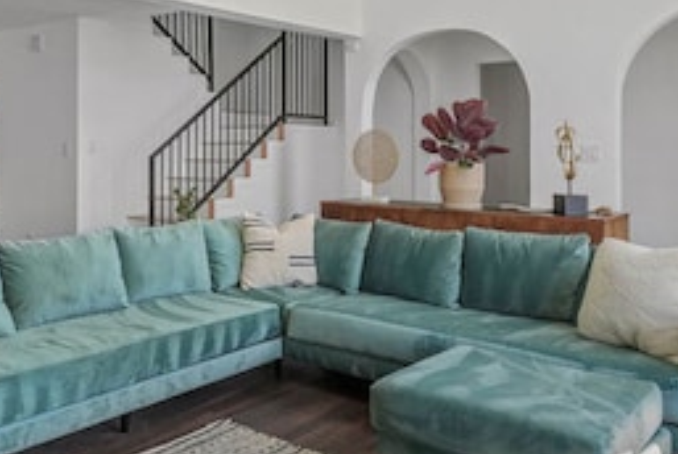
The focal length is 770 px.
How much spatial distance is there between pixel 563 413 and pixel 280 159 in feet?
18.3

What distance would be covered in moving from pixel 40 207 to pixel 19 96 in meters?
1.21

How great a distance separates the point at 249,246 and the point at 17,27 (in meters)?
4.42

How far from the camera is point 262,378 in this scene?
14.6 ft

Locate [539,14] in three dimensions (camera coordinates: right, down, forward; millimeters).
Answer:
(1567, -1712, 6233)

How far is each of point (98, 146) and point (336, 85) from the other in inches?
113

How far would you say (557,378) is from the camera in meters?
3.08

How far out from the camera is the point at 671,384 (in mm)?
3228

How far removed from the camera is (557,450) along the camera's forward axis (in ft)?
8.51

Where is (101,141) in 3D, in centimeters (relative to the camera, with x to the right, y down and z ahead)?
(-237, -86, 734)

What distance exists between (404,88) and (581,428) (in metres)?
6.88

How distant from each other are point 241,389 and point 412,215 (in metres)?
1.90

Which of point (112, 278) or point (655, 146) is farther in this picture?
point (655, 146)

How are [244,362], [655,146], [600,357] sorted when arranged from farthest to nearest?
[655,146], [244,362], [600,357]

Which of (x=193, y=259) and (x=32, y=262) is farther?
(x=193, y=259)

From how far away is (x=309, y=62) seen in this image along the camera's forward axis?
29.2ft

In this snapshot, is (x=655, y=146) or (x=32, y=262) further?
(x=655, y=146)

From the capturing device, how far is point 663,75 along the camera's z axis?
7.32m

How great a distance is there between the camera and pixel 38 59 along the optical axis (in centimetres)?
743

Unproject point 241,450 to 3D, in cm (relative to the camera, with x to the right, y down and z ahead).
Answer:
(-44, 97, 340)

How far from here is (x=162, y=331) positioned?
11.9 ft

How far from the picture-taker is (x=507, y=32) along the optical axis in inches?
252

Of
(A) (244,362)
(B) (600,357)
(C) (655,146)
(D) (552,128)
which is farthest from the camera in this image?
(C) (655,146)
